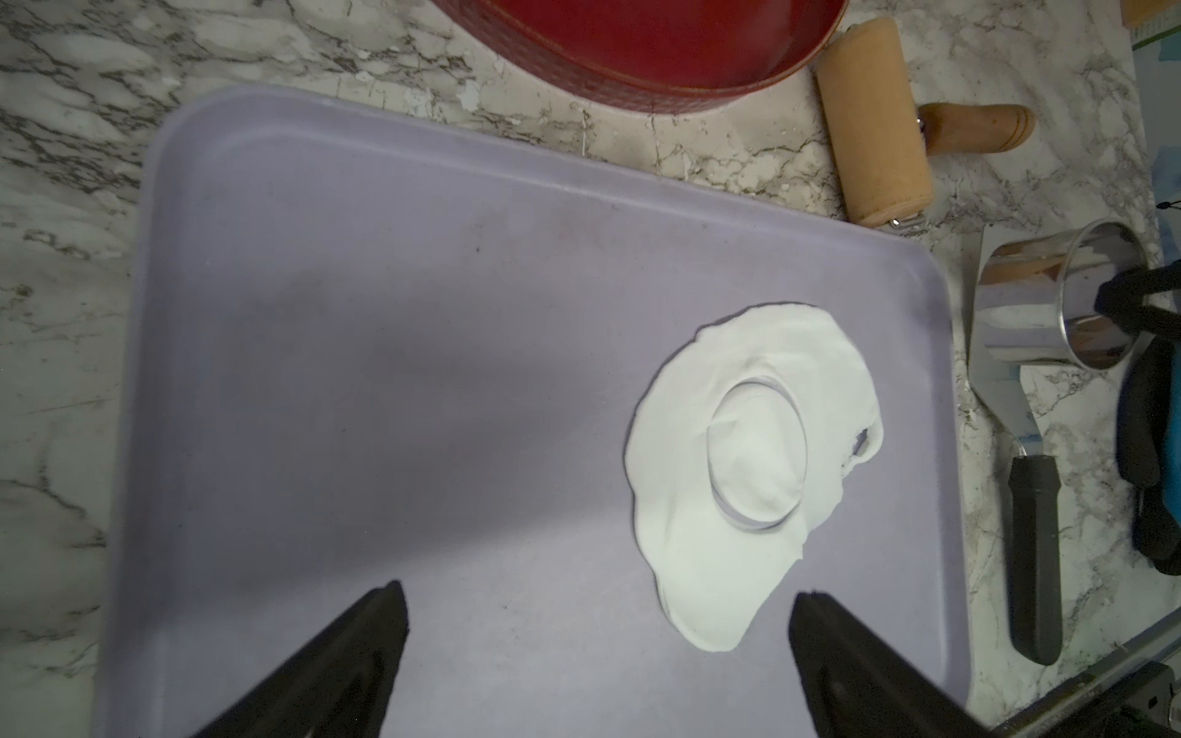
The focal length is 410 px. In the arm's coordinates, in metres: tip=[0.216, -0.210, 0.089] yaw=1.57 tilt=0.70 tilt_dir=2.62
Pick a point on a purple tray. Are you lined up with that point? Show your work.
Purple tray: at (420, 298)
Spot straight below the gripper: (522, 536)
Gap right in the picture ≈ -0.041 m
Gap up in the picture ≈ 0.086 m
Picture right, in the arm's axes = (cos(yaw), sin(yaw)) = (cos(1.57), sin(1.57)) = (0.001, 1.000)
Picture up, in the arm's axes = (-sin(yaw), cos(yaw)) = (-1.000, 0.001)
Move = gap right · picture right + gap up · picture up = -0.041 · (0.001, 1.000) + 0.086 · (-1.000, 0.001) = (-0.086, -0.041) m
New position = tip + move = (0.216, -0.210) + (-0.086, -0.041) = (0.130, -0.251) m
Length of the move = √((-0.086)² + (-0.041)²) = 0.095 m
Lined up (within 0.02 m)? 0.095 ≥ 0.02, so no
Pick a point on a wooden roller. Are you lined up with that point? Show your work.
Wooden roller: at (883, 147)
Spot straight below the gripper: (522, 536)
Gap right in the picture ≈ 0.184 m
Gap up in the picture ≈ 0.180 m
Picture right, in the arm's axes = (cos(yaw), sin(yaw)) = (cos(1.57), sin(1.57)) = (0.001, 1.000)
Picture up, in the arm's axes = (-sin(yaw), cos(yaw)) = (-1.000, 0.001)
Move = gap right · picture right + gap up · picture up = 0.184 · (0.001, 1.000) + 0.180 · (-1.000, 0.001) = (-0.180, 0.184) m
New position = tip + move = (0.216, -0.210) + (-0.180, 0.184) = (0.036, -0.026) m
Length of the move = √((-0.180)² + 0.184²) = 0.257 m
Lined up (within 0.02 m)? 0.257 ≥ 0.02, so no
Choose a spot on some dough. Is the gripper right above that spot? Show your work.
Dough: at (756, 424)
Spot straight below the gripper: (522, 536)
Gap right in the picture ≈ 0.118 m
Gap up in the picture ≈ 0.042 m
Picture right, in the arm's axes = (cos(yaw), sin(yaw)) = (cos(1.57), sin(1.57)) = (0.001, 1.000)
Picture up, in the arm's axes = (-sin(yaw), cos(yaw)) = (-1.000, 0.001)
Move = gap right · picture right + gap up · picture up = 0.118 · (0.001, 1.000) + 0.042 · (-1.000, 0.001) = (-0.042, 0.118) m
New position = tip + move = (0.216, -0.210) + (-0.042, 0.118) = (0.174, -0.092) m
Length of the move = √((-0.042)² + 0.118²) = 0.125 m
Lined up (within 0.02 m)? 0.125 ≥ 0.02, so no
